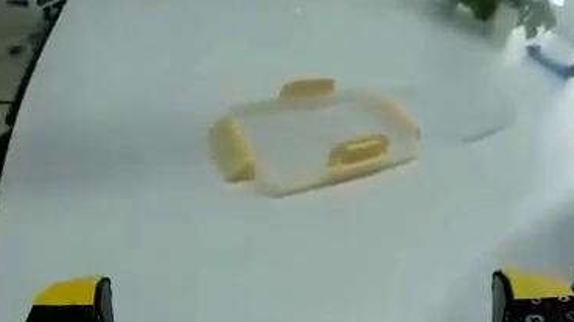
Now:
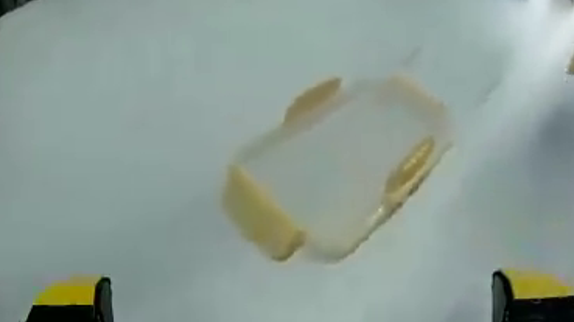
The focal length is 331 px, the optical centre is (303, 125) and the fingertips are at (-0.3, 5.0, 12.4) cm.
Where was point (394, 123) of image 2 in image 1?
[365, 125]
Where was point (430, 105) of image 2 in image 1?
[407, 127]
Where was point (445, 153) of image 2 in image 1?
[403, 162]
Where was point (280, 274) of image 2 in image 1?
[225, 193]
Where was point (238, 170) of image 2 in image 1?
[229, 118]
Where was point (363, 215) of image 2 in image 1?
[306, 173]
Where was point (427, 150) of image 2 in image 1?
[376, 145]
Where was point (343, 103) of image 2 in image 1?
[335, 103]
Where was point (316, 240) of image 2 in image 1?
[264, 179]
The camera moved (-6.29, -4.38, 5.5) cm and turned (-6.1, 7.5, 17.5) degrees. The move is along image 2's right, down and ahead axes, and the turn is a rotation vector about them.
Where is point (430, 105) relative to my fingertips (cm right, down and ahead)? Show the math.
Match in image 1: (407, 127)
Lens distortion: small
Without the rotation = (407, 127) rotated by (6.1, -7.5, -17.5) degrees = (353, 68)
Disparity in x = 353 - 430 = -77 px
Pixels from centre = 353 - 303 = 50 px
Depth = (focal length · move right - pixels from centre · move ahead) / disparity = (331 · (-6.29) - 50 · 5.5) / (-77) = (-2081.99 - 275) / (-77) = -2356.99 / (-77) = 30.6 cm
Right of the camera ≈ 12.4 cm
Down from the camera ≈ -2.0 cm
Offset = (right, down, depth) - fingertips = (12.4, -2.0, 30.6) - (-0.3, 5.0, 12.4) = (12.7, -7.0, 18.2) cm
Would closing now pinch that exact spot? no
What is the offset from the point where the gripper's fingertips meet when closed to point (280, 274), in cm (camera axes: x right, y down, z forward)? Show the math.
Match in image 1: (225, 193)
Lens distortion: too large to triangulate
Depth ≈ 18.2 cm
Right of the camera ≈ -1.3 cm
Down from the camera ≈ 8.9 cm
Offset = (right, down, depth) - fingertips = (-1.3, 8.9, 18.2) - (-0.3, 5.0, 12.4) = (-1.0, 3.9, 5.8) cm
Would closing now pinch that exact spot? no
